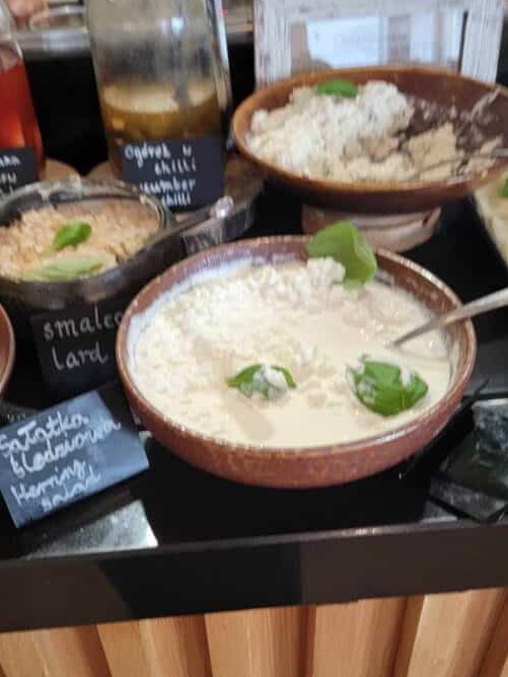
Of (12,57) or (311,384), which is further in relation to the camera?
(12,57)

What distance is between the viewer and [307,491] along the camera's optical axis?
779 millimetres

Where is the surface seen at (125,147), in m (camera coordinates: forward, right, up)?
(1.01, -0.16, 0.23)

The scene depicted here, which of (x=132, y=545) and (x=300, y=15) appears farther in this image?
(x=300, y=15)

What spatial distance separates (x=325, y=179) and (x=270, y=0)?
29 centimetres

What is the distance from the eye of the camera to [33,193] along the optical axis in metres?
1.00

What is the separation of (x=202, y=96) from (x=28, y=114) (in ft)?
0.75

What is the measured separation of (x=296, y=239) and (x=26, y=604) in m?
0.48

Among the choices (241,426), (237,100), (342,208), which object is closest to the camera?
(241,426)

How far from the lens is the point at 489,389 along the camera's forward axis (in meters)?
0.86

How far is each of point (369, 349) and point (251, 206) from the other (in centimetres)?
35

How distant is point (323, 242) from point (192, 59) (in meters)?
0.37

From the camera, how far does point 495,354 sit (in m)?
0.91

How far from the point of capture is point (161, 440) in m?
0.72

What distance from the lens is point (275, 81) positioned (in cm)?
118

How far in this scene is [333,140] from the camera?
1.10 metres

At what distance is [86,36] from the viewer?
118 cm

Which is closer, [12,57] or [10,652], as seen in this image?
[10,652]

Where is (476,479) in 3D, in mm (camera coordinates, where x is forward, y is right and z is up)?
(764, 210, -134)

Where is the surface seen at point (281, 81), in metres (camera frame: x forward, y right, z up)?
(1.16, 0.04, 0.35)

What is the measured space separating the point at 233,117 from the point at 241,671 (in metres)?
0.70

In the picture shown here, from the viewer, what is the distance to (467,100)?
112 centimetres

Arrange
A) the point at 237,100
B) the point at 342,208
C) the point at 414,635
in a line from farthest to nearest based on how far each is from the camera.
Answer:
the point at 237,100
the point at 342,208
the point at 414,635
